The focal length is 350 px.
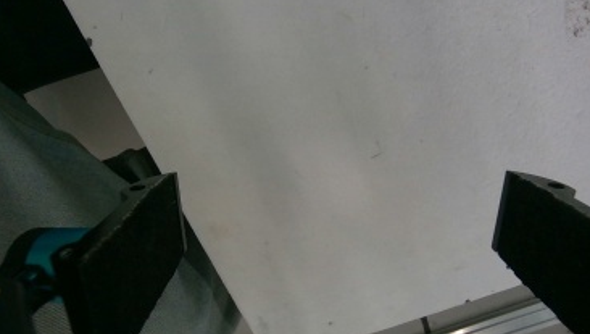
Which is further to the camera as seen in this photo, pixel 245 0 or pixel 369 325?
pixel 369 325

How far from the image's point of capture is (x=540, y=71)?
161 millimetres

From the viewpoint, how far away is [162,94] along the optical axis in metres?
0.158

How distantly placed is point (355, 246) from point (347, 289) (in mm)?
27

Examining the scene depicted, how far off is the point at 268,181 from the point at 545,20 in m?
0.146

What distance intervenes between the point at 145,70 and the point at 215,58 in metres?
0.031

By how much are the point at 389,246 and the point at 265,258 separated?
2.61 inches

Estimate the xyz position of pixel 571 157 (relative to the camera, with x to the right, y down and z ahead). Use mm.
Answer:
(141, -5, 175)

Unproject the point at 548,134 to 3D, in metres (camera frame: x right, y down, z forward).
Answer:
(0.126, -0.016, 0.170)

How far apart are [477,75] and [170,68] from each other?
0.139 meters

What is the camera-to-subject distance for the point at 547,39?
157 mm

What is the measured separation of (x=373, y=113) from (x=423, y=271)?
9.4 centimetres

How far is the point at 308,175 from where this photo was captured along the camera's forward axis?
172 mm

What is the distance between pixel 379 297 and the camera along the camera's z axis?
0.639 ft

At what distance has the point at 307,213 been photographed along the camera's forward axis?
178 millimetres

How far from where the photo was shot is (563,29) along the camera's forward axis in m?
0.156

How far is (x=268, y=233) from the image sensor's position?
0.180 metres

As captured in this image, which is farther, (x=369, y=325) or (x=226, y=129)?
(x=369, y=325)

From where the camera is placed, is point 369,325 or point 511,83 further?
point 369,325

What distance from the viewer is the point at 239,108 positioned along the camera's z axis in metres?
0.161

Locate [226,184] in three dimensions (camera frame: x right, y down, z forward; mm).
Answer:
(-33, 9, 171)
